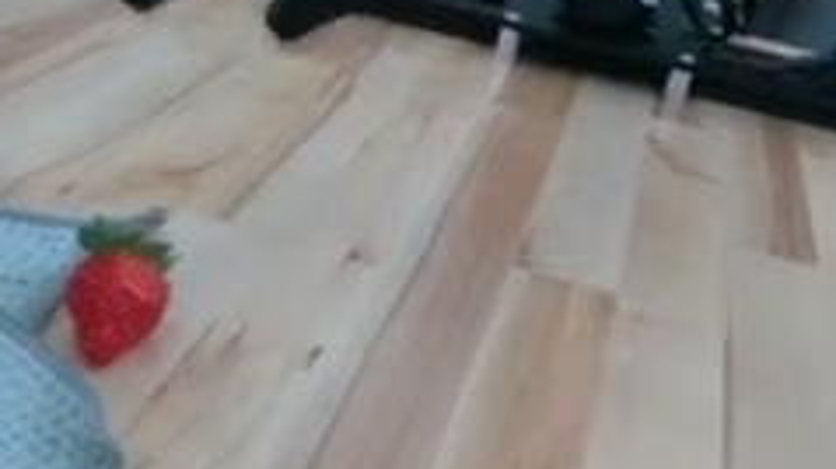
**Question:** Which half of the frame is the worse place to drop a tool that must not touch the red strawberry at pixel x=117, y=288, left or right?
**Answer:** left

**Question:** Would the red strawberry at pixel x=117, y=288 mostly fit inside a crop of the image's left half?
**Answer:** yes

